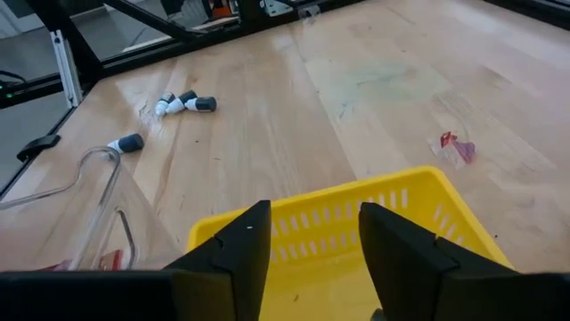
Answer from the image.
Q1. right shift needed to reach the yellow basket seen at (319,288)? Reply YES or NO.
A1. YES

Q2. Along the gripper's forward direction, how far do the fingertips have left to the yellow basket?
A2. approximately 0.052 metres

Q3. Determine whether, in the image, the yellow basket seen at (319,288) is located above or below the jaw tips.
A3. below

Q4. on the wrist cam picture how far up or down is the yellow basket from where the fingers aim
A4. down 0.088 metres

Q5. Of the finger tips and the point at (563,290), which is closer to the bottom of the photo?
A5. the point at (563,290)

